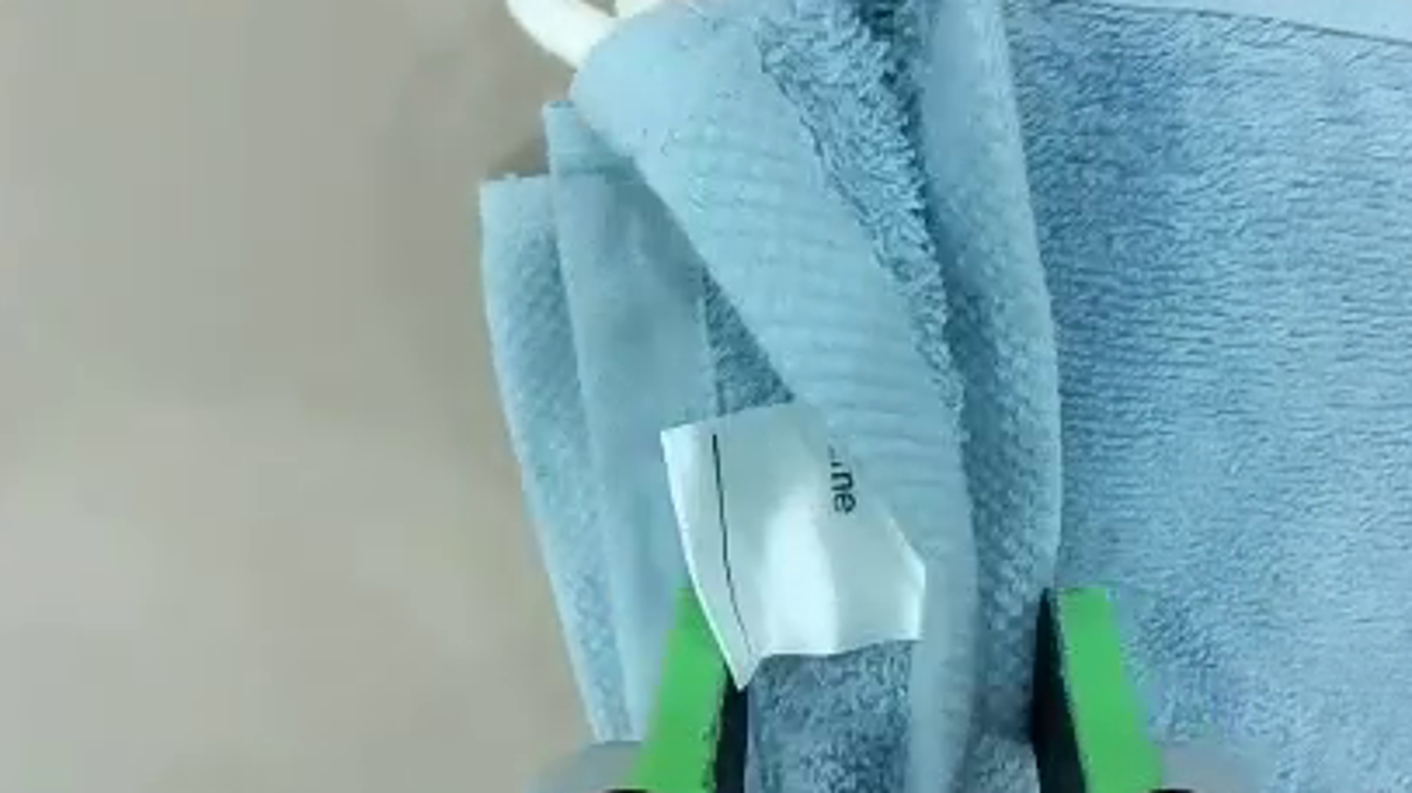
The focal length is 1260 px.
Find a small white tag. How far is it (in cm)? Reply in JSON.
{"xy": [805, 572], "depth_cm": 13.7}
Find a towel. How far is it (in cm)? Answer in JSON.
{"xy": [1292, 311], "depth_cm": 14.5}
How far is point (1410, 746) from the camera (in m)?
0.16
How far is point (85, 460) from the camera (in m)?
0.18
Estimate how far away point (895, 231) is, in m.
0.13
